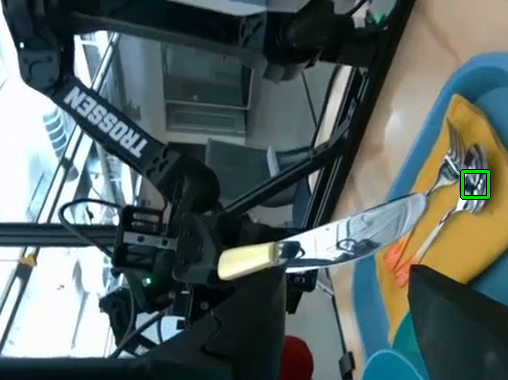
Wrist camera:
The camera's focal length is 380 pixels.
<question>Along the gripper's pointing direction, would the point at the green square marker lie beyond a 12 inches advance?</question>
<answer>No</answer>
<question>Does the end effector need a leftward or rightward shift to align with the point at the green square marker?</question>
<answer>right</answer>
